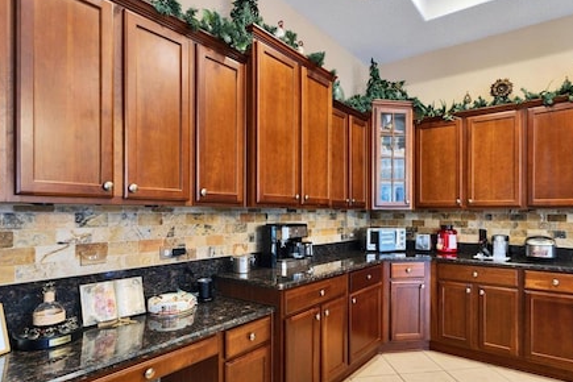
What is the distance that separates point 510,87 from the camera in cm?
345

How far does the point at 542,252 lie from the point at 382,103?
2109mm

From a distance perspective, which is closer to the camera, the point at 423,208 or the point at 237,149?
the point at 237,149

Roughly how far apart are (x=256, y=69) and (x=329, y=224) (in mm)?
1886

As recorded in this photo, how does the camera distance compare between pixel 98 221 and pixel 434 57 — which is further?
pixel 434 57

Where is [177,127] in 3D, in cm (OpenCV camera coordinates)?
(-58, -33, 196)

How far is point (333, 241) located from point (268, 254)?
1.15m

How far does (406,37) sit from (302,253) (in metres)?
2.60

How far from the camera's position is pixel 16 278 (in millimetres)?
1672

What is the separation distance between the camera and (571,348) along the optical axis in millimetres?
2472

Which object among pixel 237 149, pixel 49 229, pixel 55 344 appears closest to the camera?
pixel 55 344

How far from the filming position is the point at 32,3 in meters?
1.50

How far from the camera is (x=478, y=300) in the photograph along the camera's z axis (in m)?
2.96

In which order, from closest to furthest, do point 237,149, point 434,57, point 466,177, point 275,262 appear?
point 237,149 < point 275,262 < point 466,177 < point 434,57

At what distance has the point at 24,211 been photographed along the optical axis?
5.69ft

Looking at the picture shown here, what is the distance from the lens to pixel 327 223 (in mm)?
3651

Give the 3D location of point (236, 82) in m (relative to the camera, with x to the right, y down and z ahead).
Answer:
(-0.30, -0.68, 2.30)

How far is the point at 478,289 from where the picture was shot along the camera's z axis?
296 cm

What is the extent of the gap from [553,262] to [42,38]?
375 centimetres

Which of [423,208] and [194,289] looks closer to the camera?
[194,289]

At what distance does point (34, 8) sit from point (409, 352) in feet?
11.9

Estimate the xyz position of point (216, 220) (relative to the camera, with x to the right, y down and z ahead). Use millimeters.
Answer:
(-495, 230, 2562)

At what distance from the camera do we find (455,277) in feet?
10.2
